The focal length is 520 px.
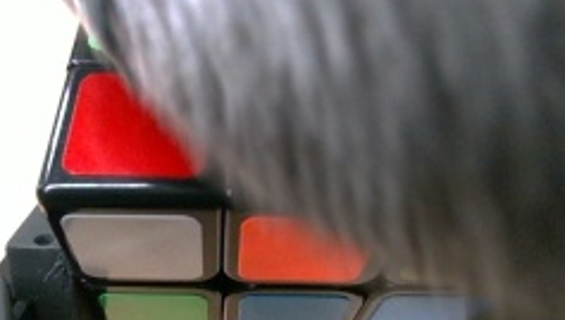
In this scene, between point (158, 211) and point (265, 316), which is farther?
point (265, 316)

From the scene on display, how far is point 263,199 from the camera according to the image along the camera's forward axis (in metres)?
0.062

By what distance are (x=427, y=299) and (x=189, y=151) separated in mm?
46

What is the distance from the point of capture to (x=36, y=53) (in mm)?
230

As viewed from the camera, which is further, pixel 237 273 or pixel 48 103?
pixel 48 103

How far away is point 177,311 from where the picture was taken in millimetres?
83

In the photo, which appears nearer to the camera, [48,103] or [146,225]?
[146,225]

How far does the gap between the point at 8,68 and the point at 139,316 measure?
0.616ft

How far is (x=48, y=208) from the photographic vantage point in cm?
6.1

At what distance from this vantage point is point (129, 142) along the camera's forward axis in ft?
0.209

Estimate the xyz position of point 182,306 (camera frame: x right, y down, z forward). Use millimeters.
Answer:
(-16, 24, 82)

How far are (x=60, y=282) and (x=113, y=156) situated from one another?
2.4 centimetres

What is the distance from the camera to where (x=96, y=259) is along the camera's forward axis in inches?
2.73

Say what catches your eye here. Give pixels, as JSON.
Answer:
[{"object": "fuzzy grey cloth", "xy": [456, 99]}]

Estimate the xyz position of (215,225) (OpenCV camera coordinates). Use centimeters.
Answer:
(-0.9, 0.8, 6.6)

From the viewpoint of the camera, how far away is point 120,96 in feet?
0.221

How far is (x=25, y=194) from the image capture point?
184 mm

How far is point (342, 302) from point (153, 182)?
39 mm
